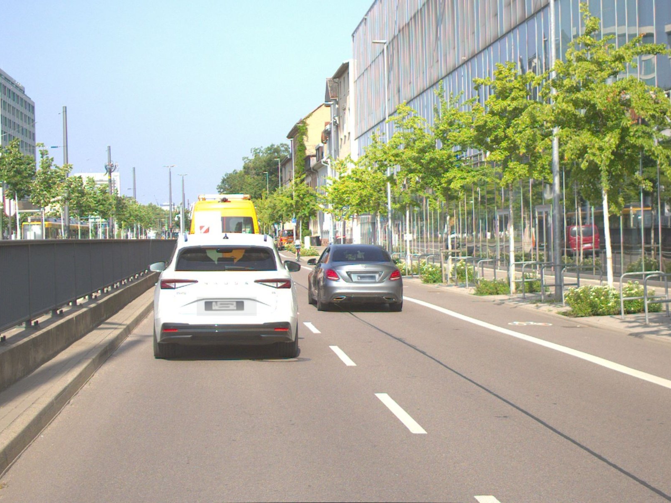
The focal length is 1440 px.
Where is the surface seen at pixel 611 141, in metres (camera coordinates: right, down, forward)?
(5.44, -2.16, 28.28)

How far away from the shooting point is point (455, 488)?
9.54 m

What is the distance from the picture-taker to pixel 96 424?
1279cm

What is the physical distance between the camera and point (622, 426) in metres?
12.7

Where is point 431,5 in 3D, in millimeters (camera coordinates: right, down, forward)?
(5223, -13329, 78272)

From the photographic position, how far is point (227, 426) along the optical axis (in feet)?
41.5

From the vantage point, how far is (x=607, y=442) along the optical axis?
1177 centimetres

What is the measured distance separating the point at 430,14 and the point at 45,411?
2684 inches

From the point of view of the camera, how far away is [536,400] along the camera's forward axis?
48.5ft

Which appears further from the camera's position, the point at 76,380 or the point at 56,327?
the point at 56,327

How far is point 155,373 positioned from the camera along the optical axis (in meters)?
17.6

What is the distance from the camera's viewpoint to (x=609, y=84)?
2803 cm

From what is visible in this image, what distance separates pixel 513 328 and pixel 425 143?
1272 inches

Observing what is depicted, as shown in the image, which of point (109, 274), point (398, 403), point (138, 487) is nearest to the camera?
point (138, 487)

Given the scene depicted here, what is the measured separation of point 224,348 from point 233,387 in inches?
42.6

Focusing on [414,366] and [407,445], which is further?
[414,366]

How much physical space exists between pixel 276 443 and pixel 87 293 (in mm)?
10268

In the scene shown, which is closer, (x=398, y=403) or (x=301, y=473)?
(x=301, y=473)

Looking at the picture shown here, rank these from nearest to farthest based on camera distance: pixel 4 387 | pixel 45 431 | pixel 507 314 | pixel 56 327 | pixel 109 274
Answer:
pixel 45 431 → pixel 4 387 → pixel 56 327 → pixel 109 274 → pixel 507 314

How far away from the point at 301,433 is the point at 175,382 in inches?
188

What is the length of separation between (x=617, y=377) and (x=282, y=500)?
358 inches

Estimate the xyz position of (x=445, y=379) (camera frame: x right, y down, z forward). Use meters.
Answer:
(1.28, 1.49, 16.83)

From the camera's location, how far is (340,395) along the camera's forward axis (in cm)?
1517
